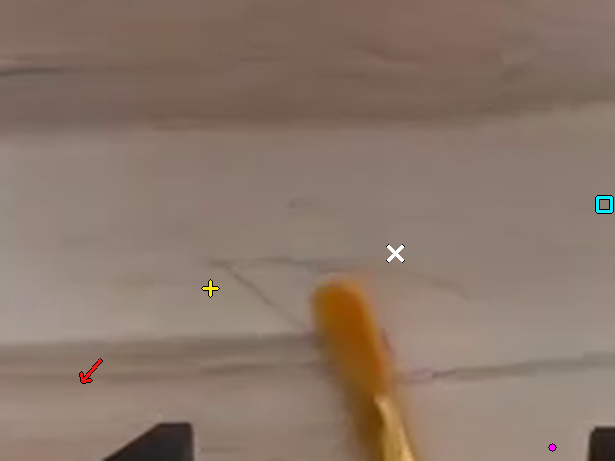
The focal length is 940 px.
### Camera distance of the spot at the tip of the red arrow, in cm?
15.3

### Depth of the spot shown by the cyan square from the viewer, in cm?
14.5

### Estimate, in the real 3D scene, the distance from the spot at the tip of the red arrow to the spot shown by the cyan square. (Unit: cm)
8.8

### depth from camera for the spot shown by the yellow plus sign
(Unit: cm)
14.9

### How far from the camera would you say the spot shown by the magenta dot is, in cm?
15.7

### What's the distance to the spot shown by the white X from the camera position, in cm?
14.8

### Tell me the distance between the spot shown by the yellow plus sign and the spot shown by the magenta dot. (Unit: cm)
6.4

